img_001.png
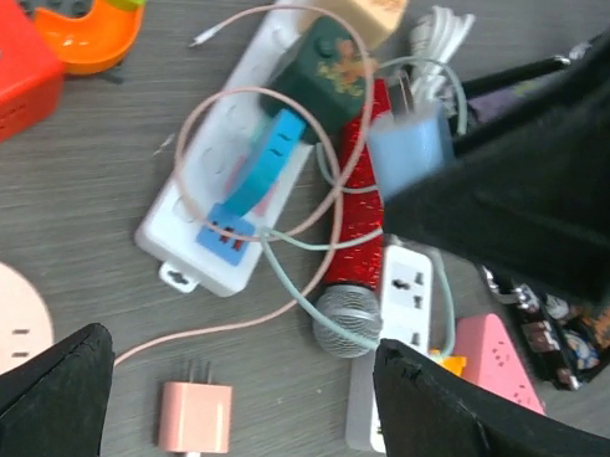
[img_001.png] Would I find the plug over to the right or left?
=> left
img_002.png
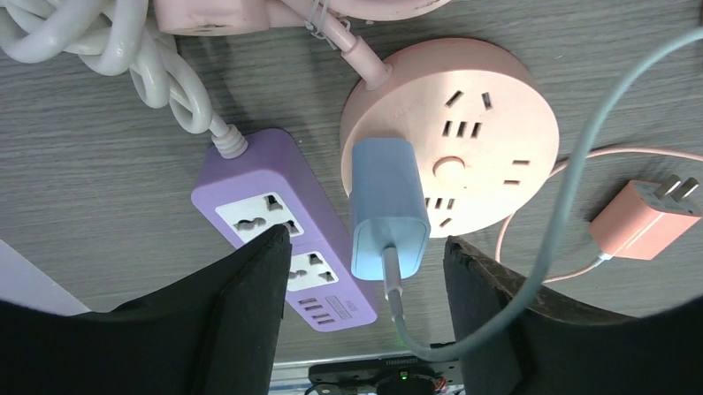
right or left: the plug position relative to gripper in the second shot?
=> right
